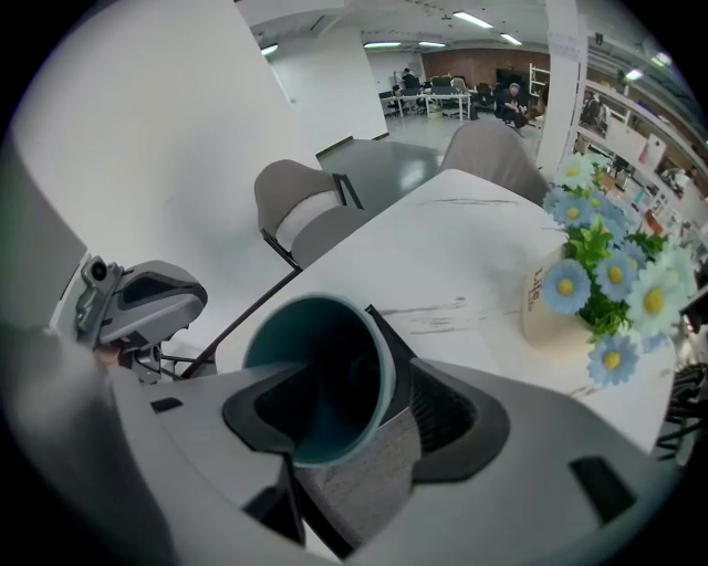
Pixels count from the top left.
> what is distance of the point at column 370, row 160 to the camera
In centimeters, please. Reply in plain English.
Maybe 230 centimetres.
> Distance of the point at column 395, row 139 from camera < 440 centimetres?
yes
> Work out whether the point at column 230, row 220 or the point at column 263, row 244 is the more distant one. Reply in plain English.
It would be the point at column 263, row 244.
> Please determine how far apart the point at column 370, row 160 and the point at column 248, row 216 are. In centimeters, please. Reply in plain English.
Estimated: 221 centimetres.
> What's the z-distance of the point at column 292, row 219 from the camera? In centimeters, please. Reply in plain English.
Somewhere near 100 centimetres.
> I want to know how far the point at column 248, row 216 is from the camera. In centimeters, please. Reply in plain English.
Its depth is about 85 centimetres.
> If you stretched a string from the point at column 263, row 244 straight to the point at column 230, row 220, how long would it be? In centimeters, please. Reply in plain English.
Around 27 centimetres, point to point.
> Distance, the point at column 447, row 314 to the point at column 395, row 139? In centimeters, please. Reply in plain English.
I'd say 397 centimetres.
